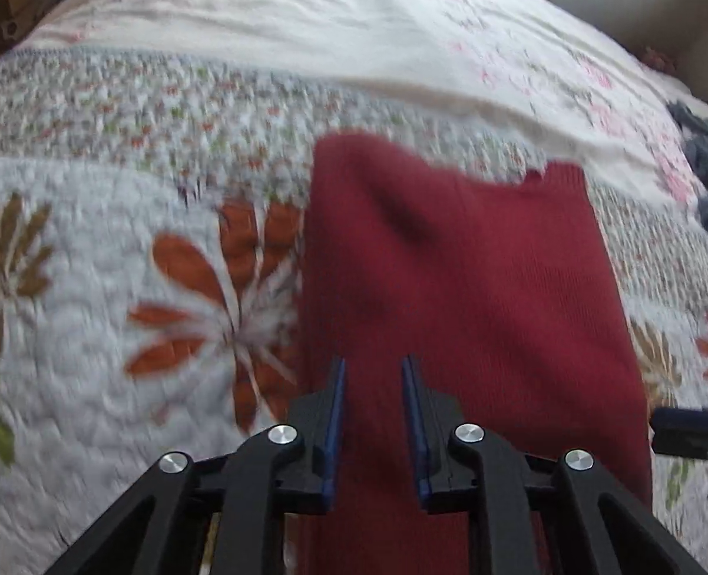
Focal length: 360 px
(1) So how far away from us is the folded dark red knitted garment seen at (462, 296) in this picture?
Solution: Roughly 18.6 centimetres.
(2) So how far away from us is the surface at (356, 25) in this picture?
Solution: Roughly 40.6 centimetres.
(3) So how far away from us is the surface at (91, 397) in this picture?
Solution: Roughly 14.3 centimetres.
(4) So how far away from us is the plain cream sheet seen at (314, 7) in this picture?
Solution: Roughly 39.9 centimetres.
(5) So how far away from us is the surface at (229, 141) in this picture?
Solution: Roughly 24.8 centimetres.
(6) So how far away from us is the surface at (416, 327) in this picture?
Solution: Roughly 17.4 centimetres.
